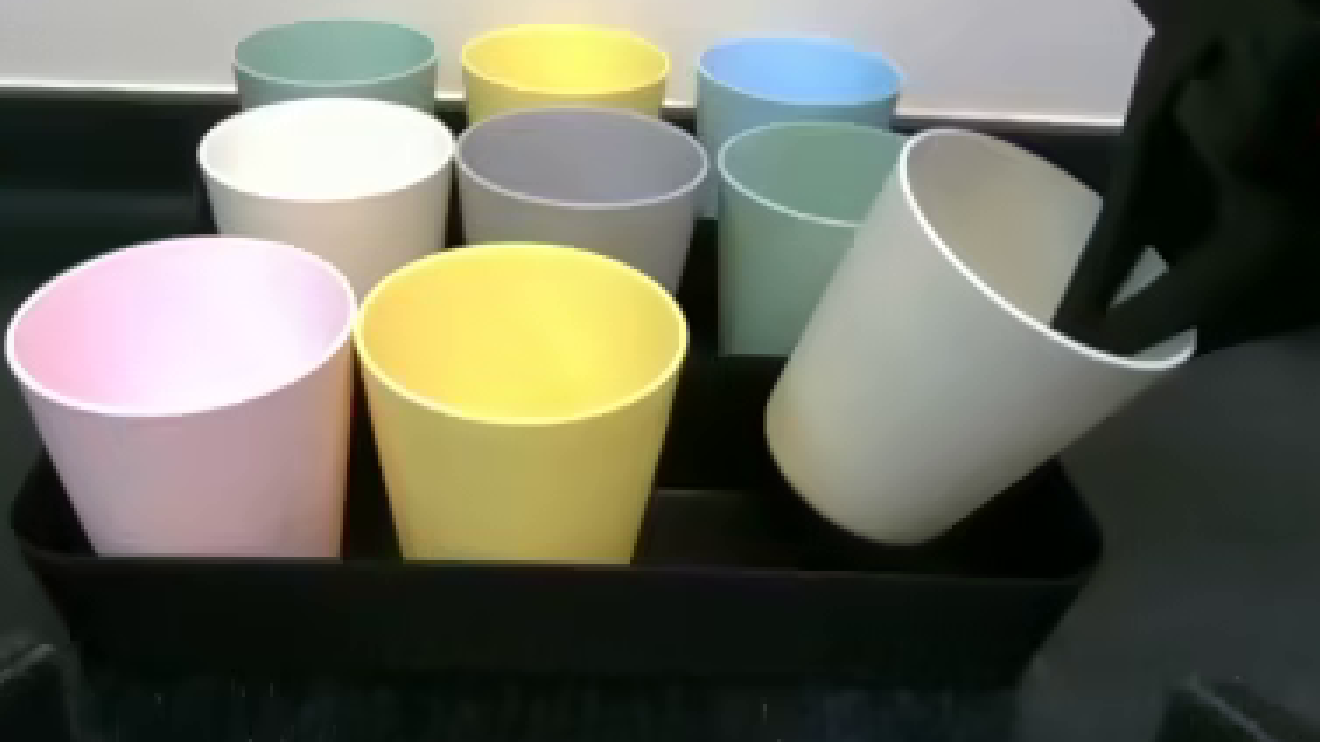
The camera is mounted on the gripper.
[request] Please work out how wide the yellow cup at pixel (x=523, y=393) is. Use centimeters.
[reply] About 6.6 centimeters.
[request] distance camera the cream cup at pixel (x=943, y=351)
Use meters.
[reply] About 0.238 meters.
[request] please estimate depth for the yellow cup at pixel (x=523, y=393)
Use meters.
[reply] About 0.301 meters.
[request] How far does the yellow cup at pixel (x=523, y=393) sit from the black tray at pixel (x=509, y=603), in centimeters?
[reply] About 6.2 centimeters.
